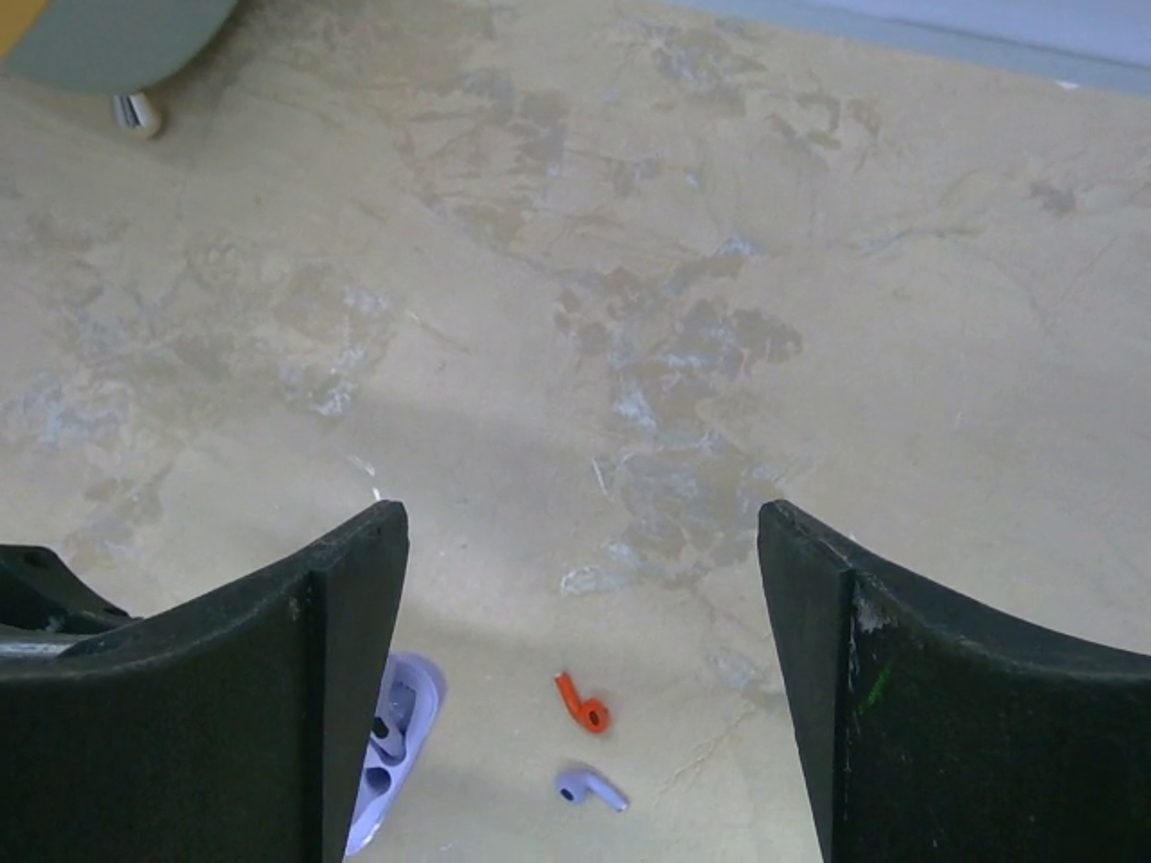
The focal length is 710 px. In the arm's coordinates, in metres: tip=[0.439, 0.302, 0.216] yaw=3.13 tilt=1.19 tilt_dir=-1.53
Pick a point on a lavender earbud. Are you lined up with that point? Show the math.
Lavender earbud: at (572, 782)
Spot straight below the gripper: (639, 590)
Offset right in the picture: about -0.032 m
Offset up in the picture: about -0.083 m
Picture right, in the arm's axes = (cos(yaw), sin(yaw)) = (cos(3.13), sin(3.13)) = (-1.000, 0.012)
Picture up, in the arm's axes = (-sin(yaw), cos(yaw)) = (-0.012, -1.000)
Move = offset right * picture right + offset up * picture up = -0.032 * (-1.000, 0.012) + (-0.083) * (-0.012, -1.000) = (0.033, 0.083) m
New position = tip + move = (0.439, 0.302) + (0.033, 0.083) = (0.472, 0.385) m
Length of the move = sqrt(0.033^2 + 0.083^2) = 0.089 m
Lined up (within 0.02 m)? 0.089 >= 0.02, so no
